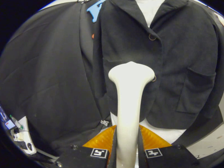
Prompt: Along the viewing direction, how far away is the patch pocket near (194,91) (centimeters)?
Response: 16.1cm

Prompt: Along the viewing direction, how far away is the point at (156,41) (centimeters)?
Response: 18.0cm

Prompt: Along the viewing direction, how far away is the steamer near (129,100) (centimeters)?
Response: 12.8cm

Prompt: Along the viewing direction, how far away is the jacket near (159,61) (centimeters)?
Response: 19.9cm

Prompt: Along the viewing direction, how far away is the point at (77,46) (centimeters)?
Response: 79.0cm

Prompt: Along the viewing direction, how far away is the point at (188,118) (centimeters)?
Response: 18.4cm

